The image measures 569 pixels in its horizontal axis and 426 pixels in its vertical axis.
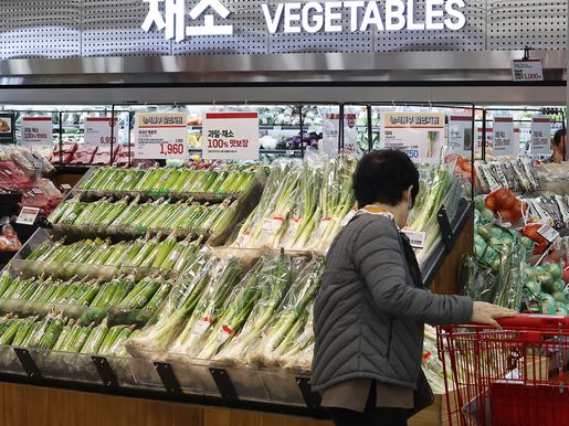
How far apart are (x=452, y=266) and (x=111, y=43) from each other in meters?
7.62

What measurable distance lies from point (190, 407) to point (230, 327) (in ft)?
1.15

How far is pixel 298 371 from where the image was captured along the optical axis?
384cm

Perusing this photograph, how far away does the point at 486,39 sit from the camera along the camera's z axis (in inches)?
390

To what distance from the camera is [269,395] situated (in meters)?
4.02

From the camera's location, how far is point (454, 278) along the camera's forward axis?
4697mm

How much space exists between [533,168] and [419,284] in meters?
4.01

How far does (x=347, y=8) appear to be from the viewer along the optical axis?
34.1 ft

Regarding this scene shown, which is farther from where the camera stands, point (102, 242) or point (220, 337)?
point (102, 242)

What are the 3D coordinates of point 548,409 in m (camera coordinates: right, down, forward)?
(0.68, 0.51, 2.75)

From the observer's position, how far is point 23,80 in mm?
11937

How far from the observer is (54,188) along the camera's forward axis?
31.1ft

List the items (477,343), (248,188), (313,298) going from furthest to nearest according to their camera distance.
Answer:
(248,188), (313,298), (477,343)

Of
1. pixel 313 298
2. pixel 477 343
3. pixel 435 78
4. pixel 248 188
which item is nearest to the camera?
pixel 477 343

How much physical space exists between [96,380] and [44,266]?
0.73 m

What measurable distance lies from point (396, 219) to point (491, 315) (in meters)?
0.46

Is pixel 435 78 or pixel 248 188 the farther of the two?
pixel 435 78

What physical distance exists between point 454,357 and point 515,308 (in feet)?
6.41

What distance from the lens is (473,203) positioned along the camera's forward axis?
483cm

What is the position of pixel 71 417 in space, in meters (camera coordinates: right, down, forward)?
(-0.89, 0.85, 4.46)

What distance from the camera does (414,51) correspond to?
1009 cm

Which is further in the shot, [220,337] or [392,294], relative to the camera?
[220,337]

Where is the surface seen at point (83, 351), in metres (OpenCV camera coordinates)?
(-0.83, 0.57, 4.43)
